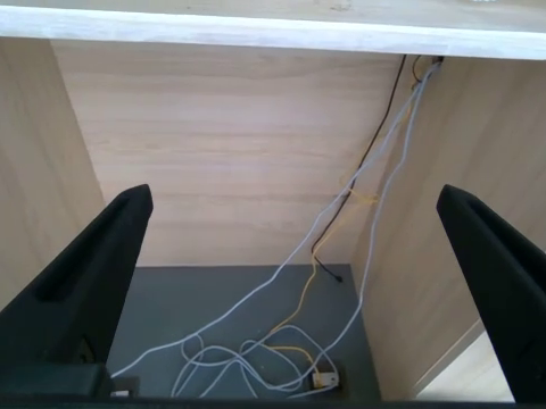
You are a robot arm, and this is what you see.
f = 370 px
Estimate the distance between the camera and point (461, 52). Round it. Say it as you would aloud.
Answer:
Twenty-four centimetres.
Which sits further from the lens, point (495, 100) or point (175, 314)?
Answer:
Point (175, 314).
I need to know which of point (531, 151) and point (211, 215) is farther from the camera.
Answer:
Point (211, 215).
What depth would a depth sensor at the camera report for point (176, 242)? Round it. Say it as you would aloud.
Answer:
One hundred fourteen centimetres.
